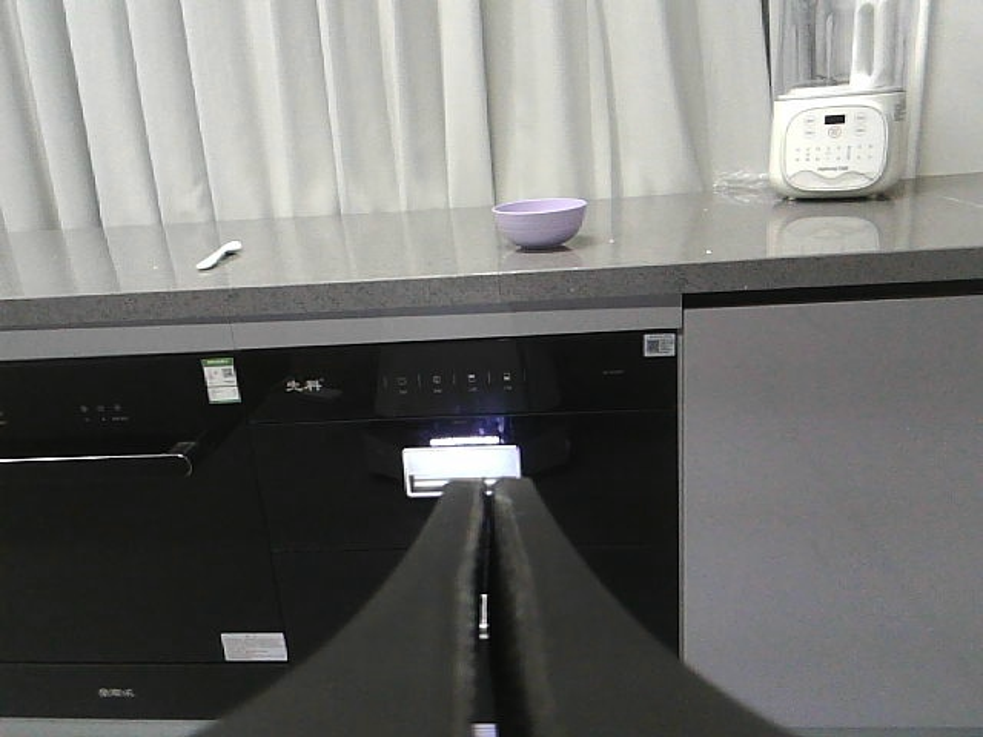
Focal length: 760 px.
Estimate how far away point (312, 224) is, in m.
1.448
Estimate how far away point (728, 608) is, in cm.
108.2
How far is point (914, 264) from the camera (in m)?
0.888
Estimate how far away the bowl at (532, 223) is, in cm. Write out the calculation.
True size ≈ 11.4 cm
Edge pixels: (496, 223), (581, 223)
Size in pixels = 581 − 496 = 85 px
Distance = focal length × true size / size in pixels = 760 × 11.4 / 85 = 101.9 cm
